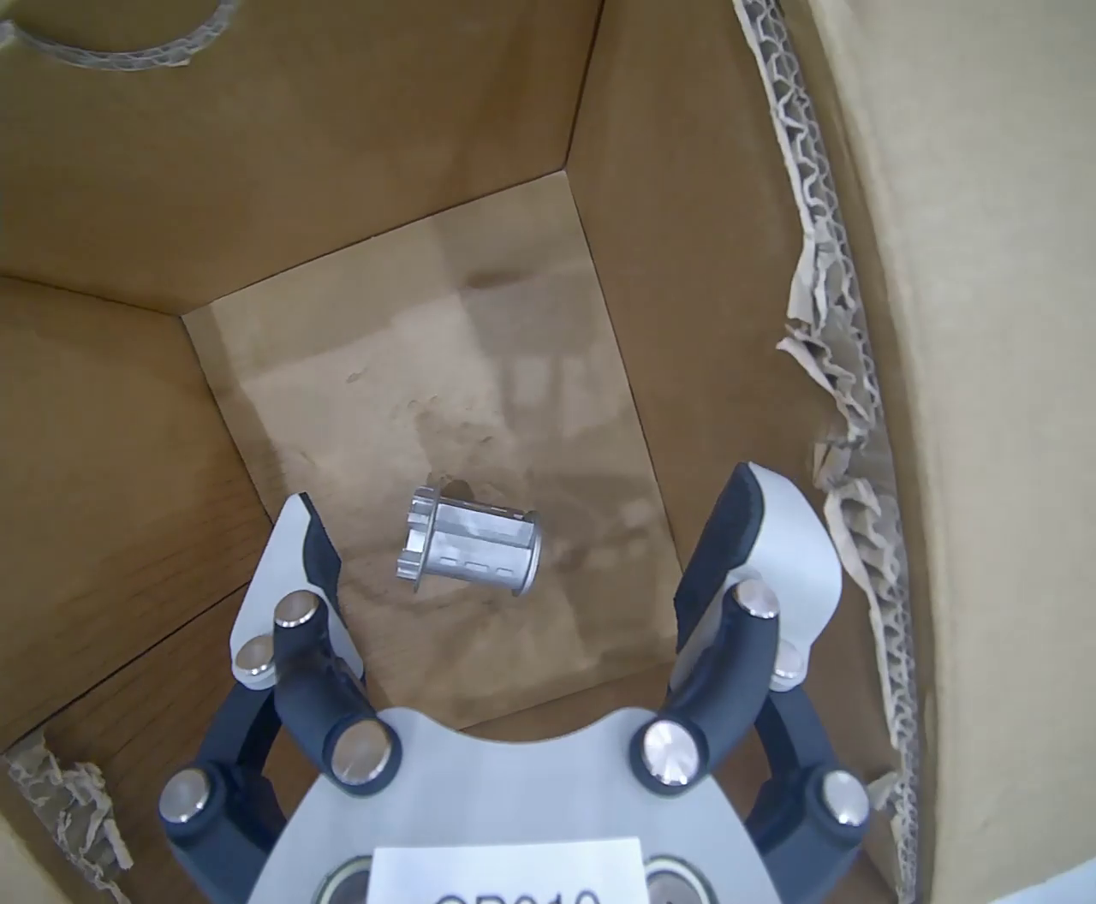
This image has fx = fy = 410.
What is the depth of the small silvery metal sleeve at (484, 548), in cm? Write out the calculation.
Physical span ≈ 6.2 cm
Opposite edges: (408, 531), (538, 561)
Span in pixels = √((538 - 408)² + (561 - 531)²) = 133 px
Depth = focal length · physical span / span in pixels = 410 · 6.2 / 133 = 19.1 cm
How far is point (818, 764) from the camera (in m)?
0.07
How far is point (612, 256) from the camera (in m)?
0.18
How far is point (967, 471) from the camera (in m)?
0.08
